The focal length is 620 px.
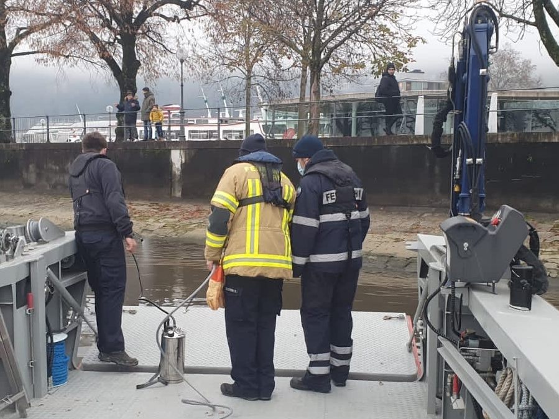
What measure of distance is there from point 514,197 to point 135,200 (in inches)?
434

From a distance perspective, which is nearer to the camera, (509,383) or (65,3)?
(509,383)

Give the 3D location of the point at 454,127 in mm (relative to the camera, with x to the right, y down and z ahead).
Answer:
(1612, -755, 5691)

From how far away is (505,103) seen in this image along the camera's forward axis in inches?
574

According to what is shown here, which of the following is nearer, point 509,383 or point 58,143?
point 509,383

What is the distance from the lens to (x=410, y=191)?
15.2m

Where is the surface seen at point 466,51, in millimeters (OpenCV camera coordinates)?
(1650, -1395, 5438)

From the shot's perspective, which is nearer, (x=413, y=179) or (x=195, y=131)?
(x=413, y=179)

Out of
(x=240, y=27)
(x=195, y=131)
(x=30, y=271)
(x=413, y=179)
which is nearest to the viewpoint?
(x=30, y=271)

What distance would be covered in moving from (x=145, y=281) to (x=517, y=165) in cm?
879

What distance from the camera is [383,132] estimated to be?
15.9m

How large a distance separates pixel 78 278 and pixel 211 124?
55.9ft

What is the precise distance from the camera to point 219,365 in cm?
453

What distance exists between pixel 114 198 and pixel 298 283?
5961mm

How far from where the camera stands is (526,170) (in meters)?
13.9

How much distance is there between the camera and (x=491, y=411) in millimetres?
2416

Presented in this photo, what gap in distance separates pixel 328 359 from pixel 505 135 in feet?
37.7

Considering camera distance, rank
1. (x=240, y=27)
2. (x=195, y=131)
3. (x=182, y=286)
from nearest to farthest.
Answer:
(x=182, y=286) < (x=240, y=27) < (x=195, y=131)

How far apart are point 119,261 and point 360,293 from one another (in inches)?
229

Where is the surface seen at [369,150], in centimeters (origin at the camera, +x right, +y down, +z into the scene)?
(229, -151, 1580)

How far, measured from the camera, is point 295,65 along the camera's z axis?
18.2 meters

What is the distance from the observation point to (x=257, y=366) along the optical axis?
4047 millimetres

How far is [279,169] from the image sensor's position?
4.09 m
